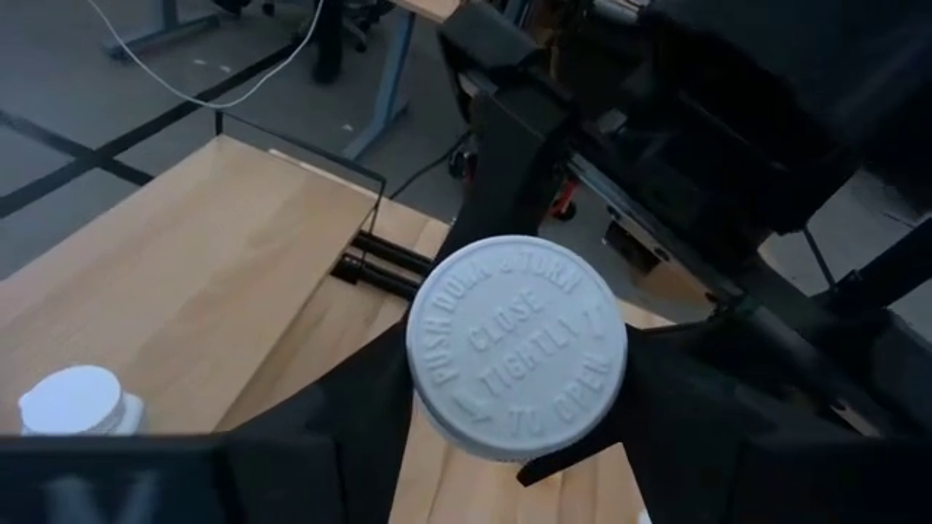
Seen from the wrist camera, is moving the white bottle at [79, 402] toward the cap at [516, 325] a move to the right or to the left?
right
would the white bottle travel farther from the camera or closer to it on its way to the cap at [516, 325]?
closer
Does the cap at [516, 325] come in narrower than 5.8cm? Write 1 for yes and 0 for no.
1
